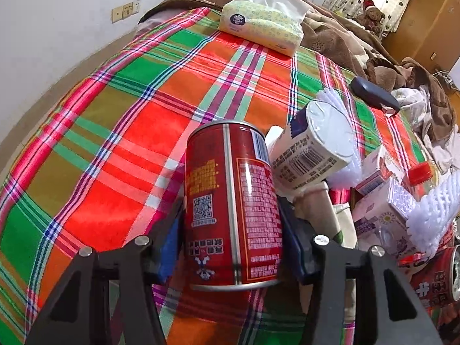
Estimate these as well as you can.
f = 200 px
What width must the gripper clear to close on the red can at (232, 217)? 4.4 centimeters
